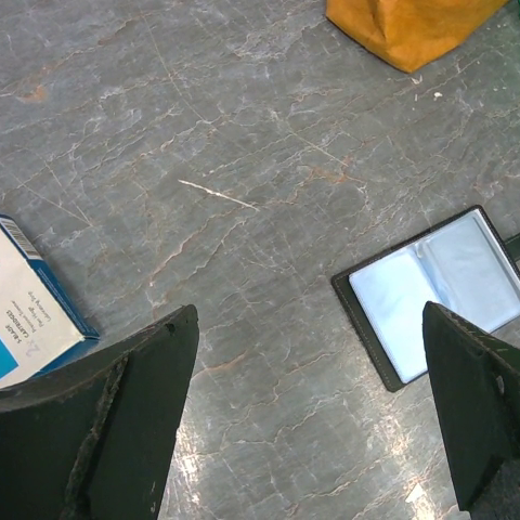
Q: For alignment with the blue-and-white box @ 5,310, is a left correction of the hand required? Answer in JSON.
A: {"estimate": true}
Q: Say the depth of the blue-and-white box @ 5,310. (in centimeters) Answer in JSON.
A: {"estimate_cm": 27.4}
